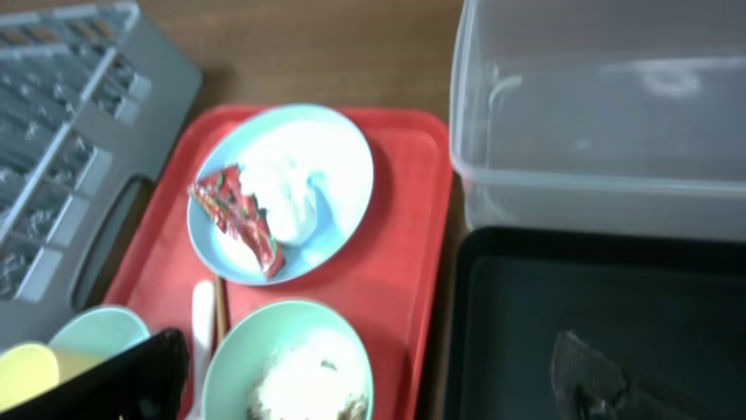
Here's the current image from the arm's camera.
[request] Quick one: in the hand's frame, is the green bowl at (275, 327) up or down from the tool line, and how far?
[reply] 126 mm down.
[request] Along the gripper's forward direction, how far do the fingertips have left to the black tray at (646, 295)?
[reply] About 141 mm.
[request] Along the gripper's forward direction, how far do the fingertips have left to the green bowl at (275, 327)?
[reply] About 148 mm.
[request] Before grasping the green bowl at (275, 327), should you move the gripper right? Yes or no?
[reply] No.
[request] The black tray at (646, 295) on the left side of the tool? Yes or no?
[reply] No.
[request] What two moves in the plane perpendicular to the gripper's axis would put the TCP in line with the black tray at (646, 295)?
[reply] 191 mm right, 91 mm down.
